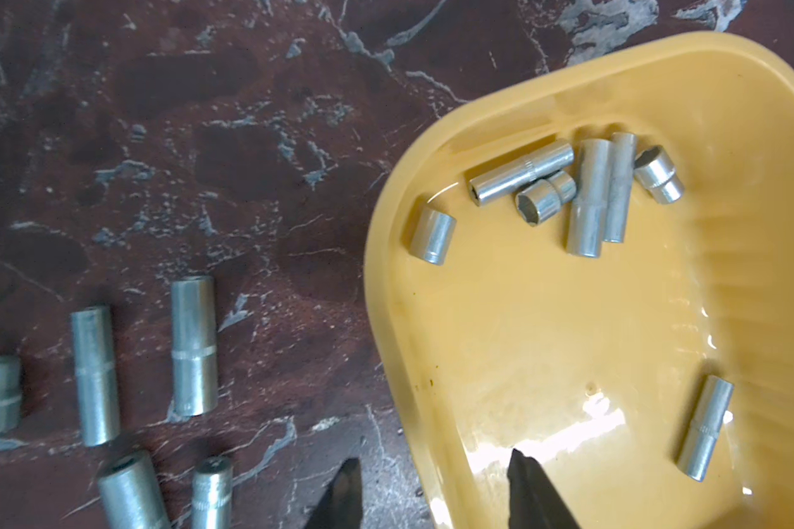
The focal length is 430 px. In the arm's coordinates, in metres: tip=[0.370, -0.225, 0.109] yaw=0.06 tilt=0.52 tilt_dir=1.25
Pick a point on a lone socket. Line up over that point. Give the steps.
Lone socket: pixel (707, 428)
Spot straight below the gripper: (419, 425)
Gap right in the picture: about 0.145 m
Gap up in the picture: about -0.035 m
Picture right, in the arm's axes = (cos(yaw), sin(yaw)) = (cos(0.06), sin(0.06)) = (0.998, 0.060)
Picture up, in the arm's axes = (-sin(yaw), cos(yaw)) = (-0.060, 0.998)
Move = gap right * picture right + gap up * picture up = 0.145 * (0.998, 0.060) + (-0.035) * (-0.060, 0.998) = (0.147, -0.026) m
New position = tip + move = (0.370, -0.225) + (0.147, -0.026) = (0.517, -0.251) m
Distance to move = sqrt(0.147^2 + (-0.026)^2) = 0.149 m
Lined up already (within 0.02 m)? 0.149 >= 0.02, so no
